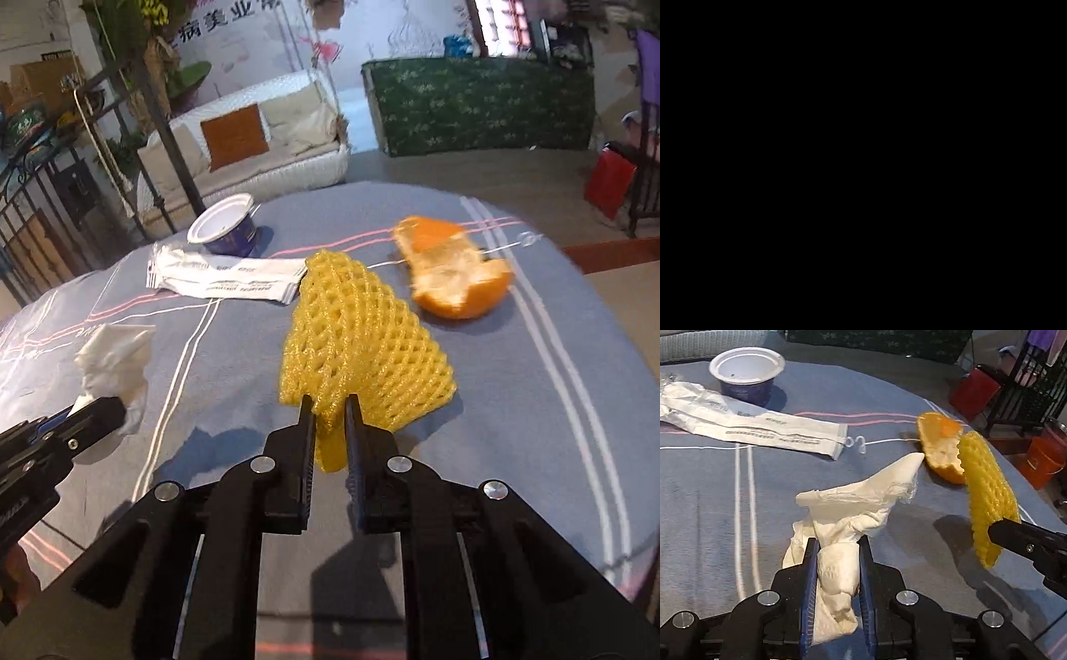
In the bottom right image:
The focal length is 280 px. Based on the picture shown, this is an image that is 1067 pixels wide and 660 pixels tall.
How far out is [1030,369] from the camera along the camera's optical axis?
135.2 centimetres

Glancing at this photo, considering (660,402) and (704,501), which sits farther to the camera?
(660,402)

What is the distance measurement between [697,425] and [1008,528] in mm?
312

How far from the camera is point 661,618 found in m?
0.135

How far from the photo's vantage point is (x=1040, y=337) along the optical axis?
112.4 centimetres

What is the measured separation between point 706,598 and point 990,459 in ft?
0.731

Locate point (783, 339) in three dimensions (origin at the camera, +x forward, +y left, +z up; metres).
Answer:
(1.967, 0.633, 1.266)

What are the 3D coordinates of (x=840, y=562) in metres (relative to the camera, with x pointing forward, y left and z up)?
(0.108, 0.009, -0.026)

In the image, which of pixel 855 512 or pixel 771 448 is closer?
pixel 855 512

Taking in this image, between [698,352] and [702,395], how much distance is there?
3.452ft

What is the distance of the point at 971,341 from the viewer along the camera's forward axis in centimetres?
252.3

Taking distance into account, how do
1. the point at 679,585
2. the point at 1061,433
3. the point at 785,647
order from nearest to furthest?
the point at 785,647, the point at 679,585, the point at 1061,433

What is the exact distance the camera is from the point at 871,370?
186.7cm

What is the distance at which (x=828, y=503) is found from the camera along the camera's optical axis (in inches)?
4.92

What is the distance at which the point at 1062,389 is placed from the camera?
70.75 inches

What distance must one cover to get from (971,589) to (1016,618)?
0.053 metres

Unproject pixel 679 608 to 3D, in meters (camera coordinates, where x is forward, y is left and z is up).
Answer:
(0.145, 0.119, -0.078)

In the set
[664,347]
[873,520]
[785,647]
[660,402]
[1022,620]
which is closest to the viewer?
[785,647]

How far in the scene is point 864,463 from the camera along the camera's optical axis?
30.2cm

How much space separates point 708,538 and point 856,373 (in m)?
0.394

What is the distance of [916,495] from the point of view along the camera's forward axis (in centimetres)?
28.9

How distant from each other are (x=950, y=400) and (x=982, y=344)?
1.221 meters

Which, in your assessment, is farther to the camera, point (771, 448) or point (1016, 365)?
point (1016, 365)
